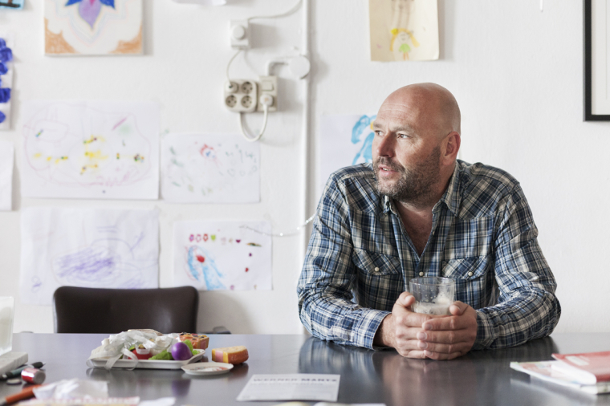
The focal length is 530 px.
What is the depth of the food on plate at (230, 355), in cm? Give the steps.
Edge pixels: (211, 358), (248, 353)
Real span ≈ 6.9 cm
Span in the image = √((248 − 211)² + (358 − 353)²) = 37 px
Distance from the camera = focal length × real span ÷ span in the image = 530 × 6.9 ÷ 37 = 98.8 cm
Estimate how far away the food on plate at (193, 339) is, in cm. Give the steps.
Edge pixels: (179, 338), (208, 342)
Real span ≈ 5.9 cm
Span in the image = √((208 − 179)² + (342 − 338)²) = 29 px
Distance from the camera = focal length × real span ÷ span in the image = 530 × 5.9 ÷ 29 = 107.8 cm
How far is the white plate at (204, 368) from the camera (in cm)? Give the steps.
Edge pixels: (181, 369), (233, 365)
Real span ≈ 9.1 cm
Span in the image = √((233 − 181)² + (369 − 365)²) = 52 px
Distance from the camera = focal length × real span ÷ span in the image = 530 × 9.1 ÷ 52 = 92.8 cm
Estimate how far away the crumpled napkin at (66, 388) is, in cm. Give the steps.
Edge pixels: (33, 390), (107, 388)
Real span ≈ 10.8 cm
Span in the image = √((107 − 33)² + (390 − 388)²) = 74 px
Distance from the camera = focal length × real span ÷ span in the image = 530 × 10.8 ÷ 74 = 77.4 cm
